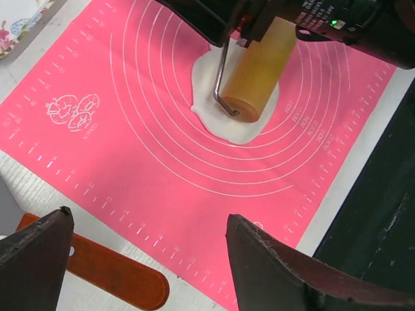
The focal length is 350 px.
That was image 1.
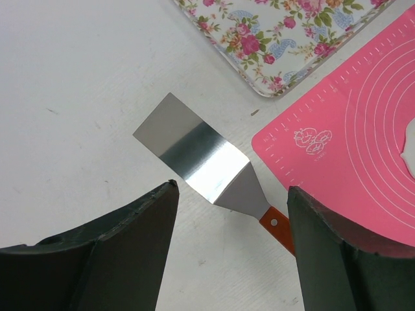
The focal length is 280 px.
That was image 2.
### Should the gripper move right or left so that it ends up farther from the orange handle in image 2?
left

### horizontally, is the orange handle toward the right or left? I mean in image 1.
left

